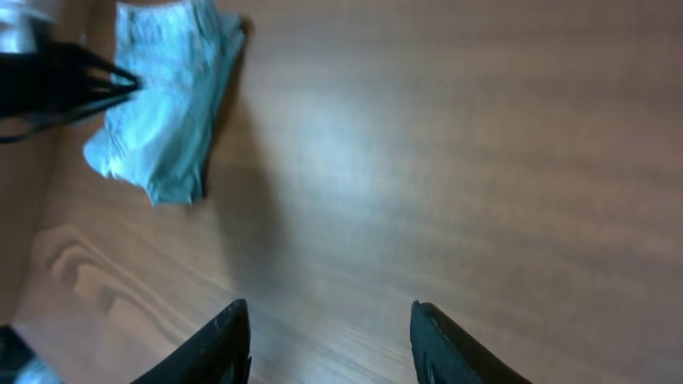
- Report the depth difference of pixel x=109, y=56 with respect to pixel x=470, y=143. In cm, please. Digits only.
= 35.0
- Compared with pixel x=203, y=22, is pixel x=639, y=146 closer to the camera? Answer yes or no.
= yes
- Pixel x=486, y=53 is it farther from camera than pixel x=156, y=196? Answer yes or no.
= no
